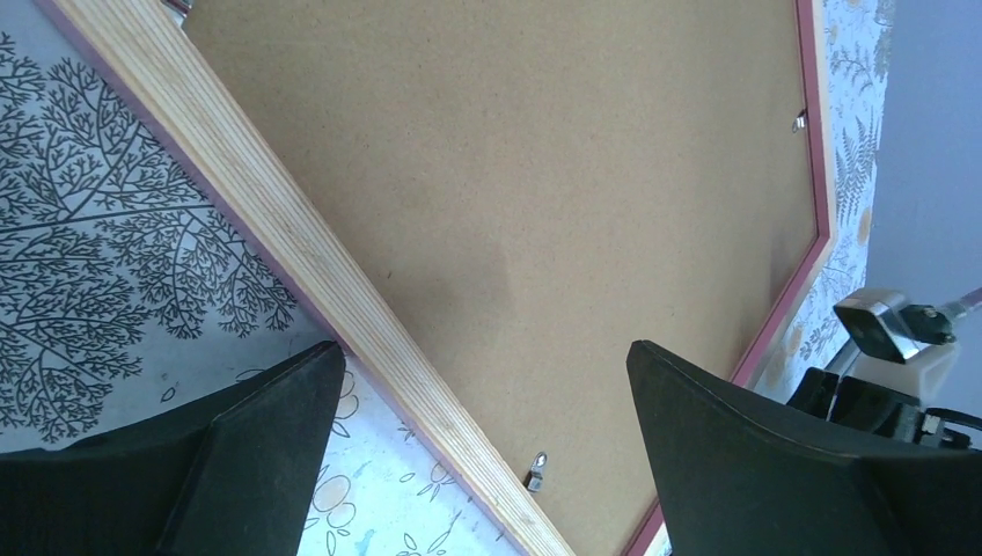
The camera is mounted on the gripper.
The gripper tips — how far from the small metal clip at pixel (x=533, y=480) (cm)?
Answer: about 9.3cm
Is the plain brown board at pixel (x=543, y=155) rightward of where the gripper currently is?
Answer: yes
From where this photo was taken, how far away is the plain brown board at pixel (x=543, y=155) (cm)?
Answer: about 18.3cm
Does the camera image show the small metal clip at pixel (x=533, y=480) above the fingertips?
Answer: no
